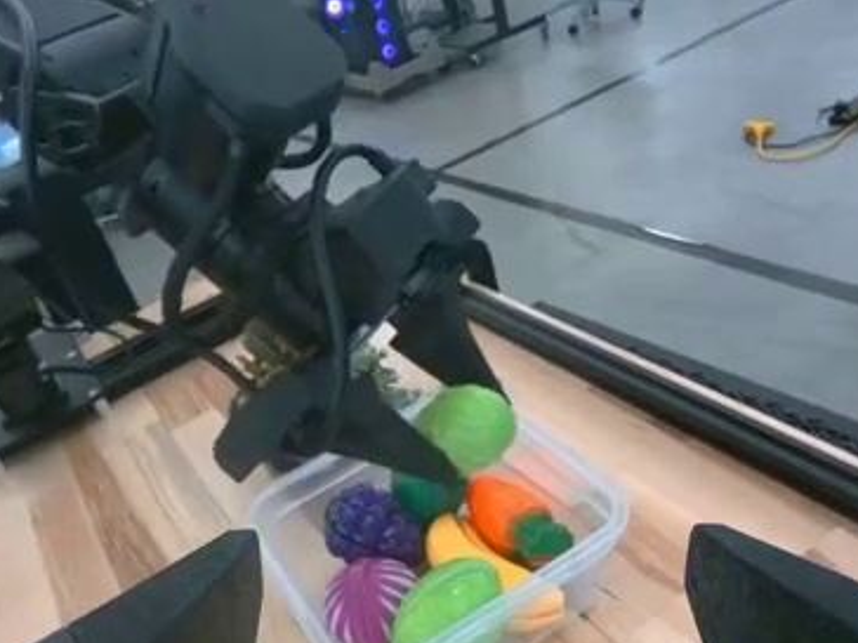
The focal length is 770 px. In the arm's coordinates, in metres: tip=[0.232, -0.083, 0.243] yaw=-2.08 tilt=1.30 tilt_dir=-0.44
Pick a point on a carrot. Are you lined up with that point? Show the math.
Carrot: pixel (507, 512)
Going straight down, the gripper lands: below the image
Offset right in the image ≈ -0.003 m
Offset up in the image ≈ 0.241 m
Image right, in the arm's axes = (cos(yaw), sin(yaw)) = (cos(-2.08), sin(-2.08)) = (-0.487, -0.873)
Image up, in the arm's axes = (-sin(yaw), cos(yaw)) = (0.873, -0.487)
Move = offset right × image right + offset up × image up = -0.003 × (-0.487, -0.873) + 0.241 × (0.873, -0.487) = (0.212, -0.115) m
New position = tip + move = (0.232, -0.083) + (0.212, -0.115) = (0.444, -0.198) m
Distance to move = √(0.212² + (-0.115)²) = 0.241 m
Lined up (within 0.02 m)? 0.241 ≥ 0.02, so no
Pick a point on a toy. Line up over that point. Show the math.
Toy: pixel (470, 429)
Going straight down, the gripper lands: below the image
Offset right in the image ≈ -0.012 m
Offset up in the image ≈ 0.214 m
Image right, in the arm's axes = (cos(yaw), sin(yaw)) = (cos(-2.08), sin(-2.08)) = (-0.487, -0.873)
Image up, in the arm's axes = (-sin(yaw), cos(yaw)) = (0.873, -0.487)
Move = offset right × image right + offset up × image up = -0.012 × (-0.487, -0.873) + 0.214 × (0.873, -0.487) = (0.193, -0.094) m
New position = tip + move = (0.232, -0.083) + (0.193, -0.094) = (0.425, -0.177) m
Distance to move = √(0.193² + (-0.094)²) = 0.215 m
Lined up already (within 0.02 m)? 0.215 ≥ 0.02, so no
